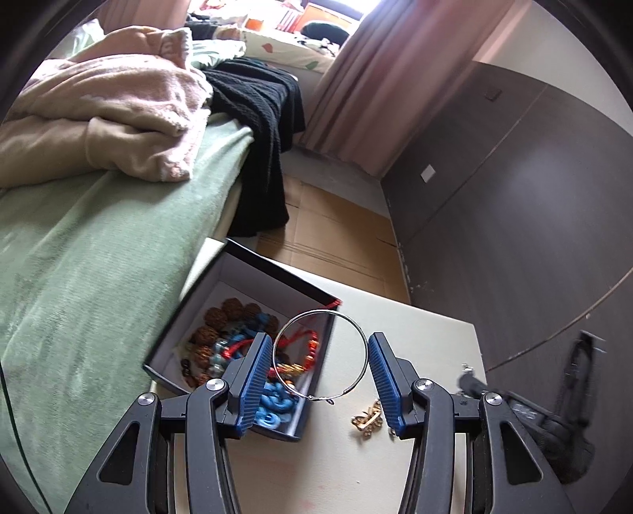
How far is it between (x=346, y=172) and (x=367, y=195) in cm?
21.0

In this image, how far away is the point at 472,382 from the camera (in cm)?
20.6

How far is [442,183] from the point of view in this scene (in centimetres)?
100.3

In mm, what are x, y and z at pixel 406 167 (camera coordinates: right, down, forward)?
(545, -659, 1336)

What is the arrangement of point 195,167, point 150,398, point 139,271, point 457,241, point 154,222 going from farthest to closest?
point 457,241
point 195,167
point 154,222
point 139,271
point 150,398

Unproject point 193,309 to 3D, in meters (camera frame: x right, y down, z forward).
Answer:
(-0.092, 0.026, 0.162)

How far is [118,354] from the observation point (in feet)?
0.45

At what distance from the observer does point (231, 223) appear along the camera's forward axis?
687 millimetres

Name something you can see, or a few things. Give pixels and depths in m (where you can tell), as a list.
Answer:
- gold butterfly charm (368, 419): 0.199 m
- dark wall panel (514, 198): 0.615 m
- black jewelry box (190, 312)
- thin silver hoop (358, 330)
- black garment (261, 119): 0.466 m

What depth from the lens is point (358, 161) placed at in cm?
144.8

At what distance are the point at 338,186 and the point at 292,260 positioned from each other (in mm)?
665

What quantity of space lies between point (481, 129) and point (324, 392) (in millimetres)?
1227

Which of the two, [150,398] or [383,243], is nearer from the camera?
[150,398]

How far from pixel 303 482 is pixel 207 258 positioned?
0.22 metres

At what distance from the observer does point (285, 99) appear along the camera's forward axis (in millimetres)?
728

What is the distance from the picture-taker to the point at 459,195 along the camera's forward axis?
0.88 m

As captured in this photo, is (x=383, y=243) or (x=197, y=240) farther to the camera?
(x=383, y=243)

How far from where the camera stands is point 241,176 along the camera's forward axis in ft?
1.86
